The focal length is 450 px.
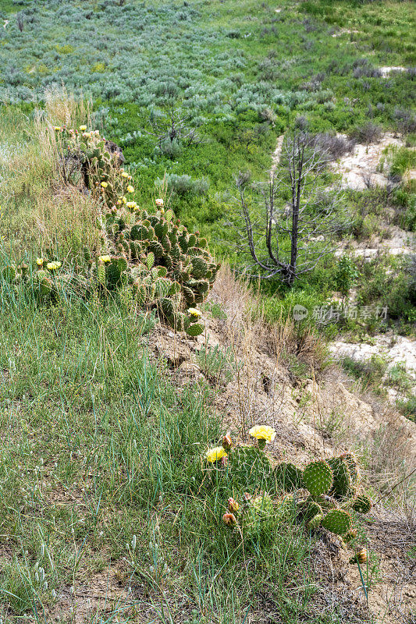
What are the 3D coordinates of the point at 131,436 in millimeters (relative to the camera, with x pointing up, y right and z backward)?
(-757, -465, -2766)

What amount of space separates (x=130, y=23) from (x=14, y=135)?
14.5 meters

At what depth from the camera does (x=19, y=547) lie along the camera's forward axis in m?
2.18

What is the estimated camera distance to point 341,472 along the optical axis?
2600 millimetres

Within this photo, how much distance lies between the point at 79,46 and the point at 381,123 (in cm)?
1285

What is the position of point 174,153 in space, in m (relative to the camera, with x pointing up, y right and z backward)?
(3.42, -0.72, -9.80)

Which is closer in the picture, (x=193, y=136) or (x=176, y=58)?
(x=193, y=136)

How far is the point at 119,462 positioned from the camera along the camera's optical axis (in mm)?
2666

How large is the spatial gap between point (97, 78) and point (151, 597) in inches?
616

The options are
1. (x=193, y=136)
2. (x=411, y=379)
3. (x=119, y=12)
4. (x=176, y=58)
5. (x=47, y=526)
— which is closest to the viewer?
(x=47, y=526)

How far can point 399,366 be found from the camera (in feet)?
19.4

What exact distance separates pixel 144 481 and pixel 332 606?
1112mm

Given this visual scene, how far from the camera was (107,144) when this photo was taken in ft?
29.9

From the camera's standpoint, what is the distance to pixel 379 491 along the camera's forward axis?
10.2 feet

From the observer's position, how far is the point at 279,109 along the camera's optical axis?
1217cm

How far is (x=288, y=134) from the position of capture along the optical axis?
9.98 m

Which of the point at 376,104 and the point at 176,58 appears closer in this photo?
the point at 376,104

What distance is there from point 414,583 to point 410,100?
43.0 feet

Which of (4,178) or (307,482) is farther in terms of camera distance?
(4,178)

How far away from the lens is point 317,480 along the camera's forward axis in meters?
2.46

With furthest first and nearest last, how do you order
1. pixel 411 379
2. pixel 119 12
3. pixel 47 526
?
pixel 119 12 → pixel 411 379 → pixel 47 526

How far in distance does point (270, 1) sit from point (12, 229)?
22.7m

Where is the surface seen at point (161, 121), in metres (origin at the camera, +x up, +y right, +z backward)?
(4.72, -1.16, -11.24)
